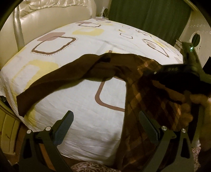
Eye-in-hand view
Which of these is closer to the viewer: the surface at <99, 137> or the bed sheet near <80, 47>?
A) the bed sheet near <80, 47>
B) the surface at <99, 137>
B

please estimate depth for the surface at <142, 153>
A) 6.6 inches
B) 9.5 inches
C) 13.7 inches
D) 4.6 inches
D

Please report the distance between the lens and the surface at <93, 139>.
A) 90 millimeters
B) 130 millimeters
B

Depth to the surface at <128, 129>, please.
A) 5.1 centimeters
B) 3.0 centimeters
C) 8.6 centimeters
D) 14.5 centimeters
D

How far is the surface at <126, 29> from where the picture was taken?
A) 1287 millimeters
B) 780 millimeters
B

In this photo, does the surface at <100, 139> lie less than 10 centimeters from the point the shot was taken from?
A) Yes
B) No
B

